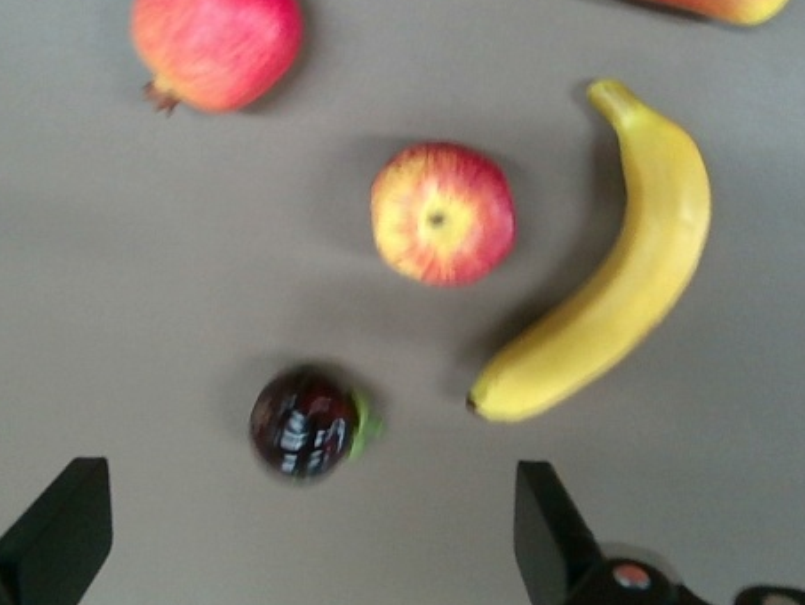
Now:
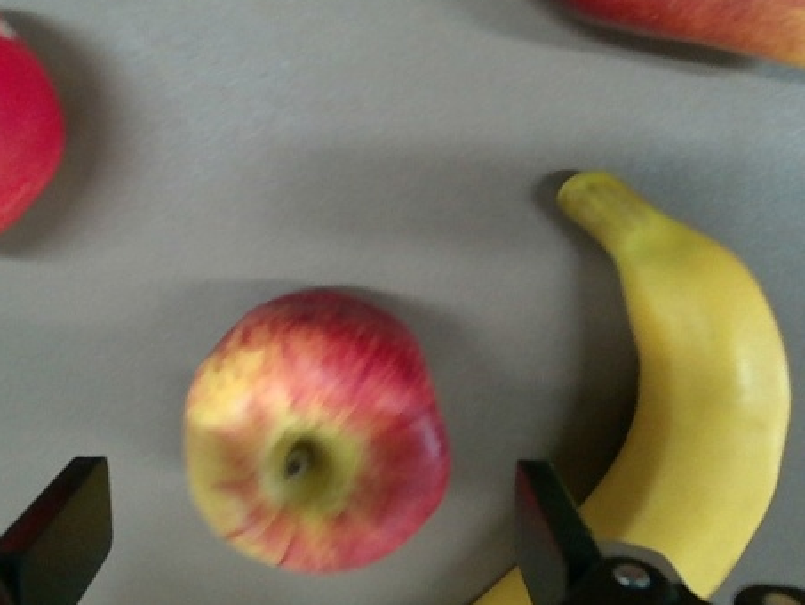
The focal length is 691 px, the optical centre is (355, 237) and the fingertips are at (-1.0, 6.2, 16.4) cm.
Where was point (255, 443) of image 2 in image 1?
[417, 208]
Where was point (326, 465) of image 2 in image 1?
[453, 221]
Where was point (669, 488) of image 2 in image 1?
[636, 258]
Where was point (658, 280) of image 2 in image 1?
[640, 143]
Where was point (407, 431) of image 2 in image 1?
[496, 208]
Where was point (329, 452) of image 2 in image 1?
[456, 215]
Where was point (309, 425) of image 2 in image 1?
[446, 200]
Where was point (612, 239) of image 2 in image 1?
[616, 119]
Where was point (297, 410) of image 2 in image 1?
[440, 191]
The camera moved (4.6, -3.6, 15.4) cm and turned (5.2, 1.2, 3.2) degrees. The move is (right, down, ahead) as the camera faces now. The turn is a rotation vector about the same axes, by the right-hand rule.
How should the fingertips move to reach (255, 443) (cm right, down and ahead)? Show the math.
In image 1: (417, 208)
Lens distortion: small
Without the rotation = (417, 208) rotated by (-5.2, -1.2, -3.2) degrees = (402, 268)
Parallax in y = 268 - 443 = -175 px
Pixels from centre = 268 - 237 = 31 px
Depth = (focal length · move down - pixels from centre · move ahead) / parallax = (691 · (-3.6) - 31 · 15.4) / (-175) = (-2487.6 - 477.4) / (-175) = -2965 / (-175) = 16.9 cm
Right of the camera = (x - centre x) · depth / focal length = (255 - 355) · 16.9 / 691 = -2.4 cm
Down from the camera = (y - centre y) · depth / focal length = (443 - 237) · 16.9 / 691 = 5.0 cm
Offset = (right, down, depth) - fingertips = (-2.4, 5.0, 16.9) - (-1.0, 6.2, 16.4) = (-1.4, -1.2, 0.5) cm
Between the fingers? maybe
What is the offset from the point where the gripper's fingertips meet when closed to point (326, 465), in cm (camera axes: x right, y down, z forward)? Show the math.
In image 1: (453, 221)
Lens distortion: small
Without the rotation = (453, 221) rotated by (-5.2, -1.2, -3.2) degrees = (439, 279)
Parallax in y = 279 - 465 = -186 px
Pixels from centre = 279 - 237 = 42 px
Depth = (focal length · move down - pixels from centre · move ahead) / parallax = (691 · (-3.6) - 42 · 15.4) / (-186) = (-2487.6 - 646.8) / (-186) = -3134.4 / (-186) = 16.9 cm
Right of the camera = (x - centre x) · depth / focal length = (326 - 355) · 16.9 / 691 = -0.7 cm
Down from the camera = (y - centre y) · depth / focal length = (465 - 237) · 16.9 / 691 = 5.6 cm
Offset = (right, down, depth) - fingertips = (-0.7, 5.6, 16.9) - (-1.0, 6.2, 16.4) = (0.3, -0.6, 0.5) cm
Between the fingers? maybe
